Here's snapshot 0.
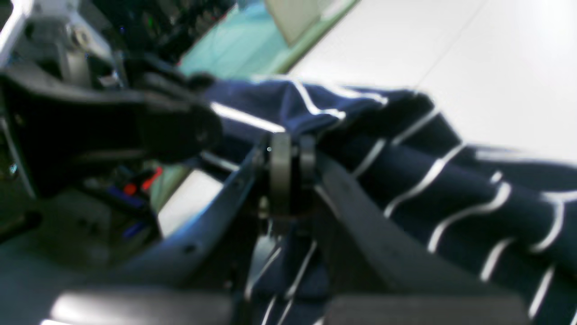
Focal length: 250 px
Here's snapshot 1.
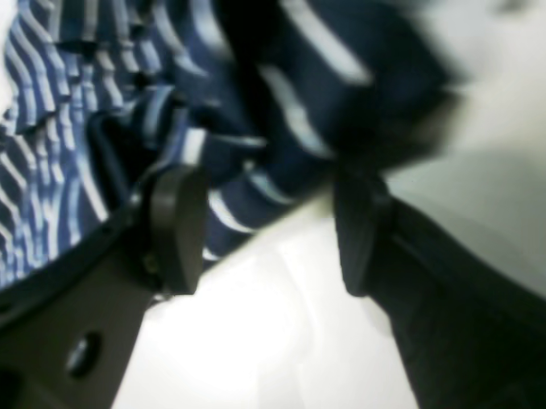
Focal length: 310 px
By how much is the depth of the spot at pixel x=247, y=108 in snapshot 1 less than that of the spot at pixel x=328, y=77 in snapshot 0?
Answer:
0.269 meters
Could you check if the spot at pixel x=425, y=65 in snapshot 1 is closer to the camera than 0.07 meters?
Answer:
no
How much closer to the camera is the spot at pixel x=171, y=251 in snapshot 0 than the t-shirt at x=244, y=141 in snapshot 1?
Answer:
0.089 meters
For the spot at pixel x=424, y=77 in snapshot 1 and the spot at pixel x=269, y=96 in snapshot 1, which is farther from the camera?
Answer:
the spot at pixel x=269, y=96 in snapshot 1
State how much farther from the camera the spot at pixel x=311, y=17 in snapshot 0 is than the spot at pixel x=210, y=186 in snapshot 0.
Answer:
0.121 meters
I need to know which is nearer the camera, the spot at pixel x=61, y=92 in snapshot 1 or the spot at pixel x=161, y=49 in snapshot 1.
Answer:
the spot at pixel x=161, y=49 in snapshot 1
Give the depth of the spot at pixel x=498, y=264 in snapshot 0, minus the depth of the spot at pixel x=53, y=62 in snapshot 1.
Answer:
-0.154 meters
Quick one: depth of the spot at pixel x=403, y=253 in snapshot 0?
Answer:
0.054 meters
